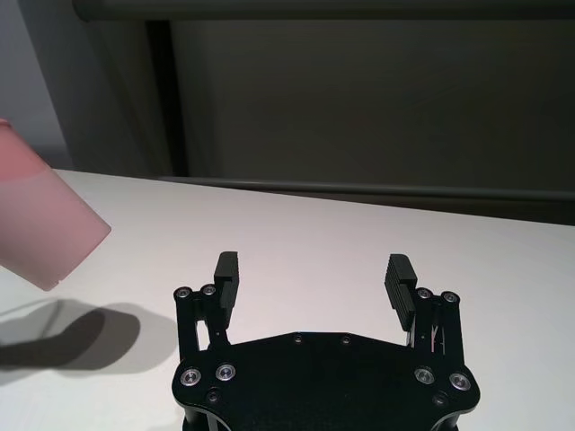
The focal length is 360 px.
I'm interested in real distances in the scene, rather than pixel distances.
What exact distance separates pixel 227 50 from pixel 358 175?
1.504ft

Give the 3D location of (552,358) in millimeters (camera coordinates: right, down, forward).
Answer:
(193, 102, 256)

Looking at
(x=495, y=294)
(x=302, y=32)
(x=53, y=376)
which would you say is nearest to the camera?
(x=53, y=376)

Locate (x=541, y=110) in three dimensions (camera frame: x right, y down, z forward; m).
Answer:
(0.596, -0.257, 0.830)

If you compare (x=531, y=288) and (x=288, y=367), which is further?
(x=531, y=288)

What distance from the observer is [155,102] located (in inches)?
36.25

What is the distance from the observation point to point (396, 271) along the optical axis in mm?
162

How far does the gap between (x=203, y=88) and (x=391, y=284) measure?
2.797 ft

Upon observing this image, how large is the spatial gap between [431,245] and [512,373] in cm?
15.4

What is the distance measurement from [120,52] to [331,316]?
74.7 centimetres

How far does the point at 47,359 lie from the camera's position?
25.9 centimetres

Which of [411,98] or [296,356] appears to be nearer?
[296,356]

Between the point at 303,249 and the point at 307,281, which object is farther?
the point at 303,249

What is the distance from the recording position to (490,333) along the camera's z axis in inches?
10.88

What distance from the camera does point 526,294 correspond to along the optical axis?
312 mm

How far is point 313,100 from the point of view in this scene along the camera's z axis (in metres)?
0.87

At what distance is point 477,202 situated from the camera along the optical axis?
33.09 inches

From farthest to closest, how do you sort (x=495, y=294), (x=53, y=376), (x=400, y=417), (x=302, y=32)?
(x=302, y=32)
(x=495, y=294)
(x=53, y=376)
(x=400, y=417)

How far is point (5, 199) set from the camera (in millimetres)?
184

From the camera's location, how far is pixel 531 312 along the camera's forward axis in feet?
0.97

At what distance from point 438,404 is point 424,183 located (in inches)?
37.00

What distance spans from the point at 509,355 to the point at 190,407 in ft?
0.83

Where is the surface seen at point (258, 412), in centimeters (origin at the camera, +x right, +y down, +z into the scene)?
(-0.8, 5.2, 9.4)
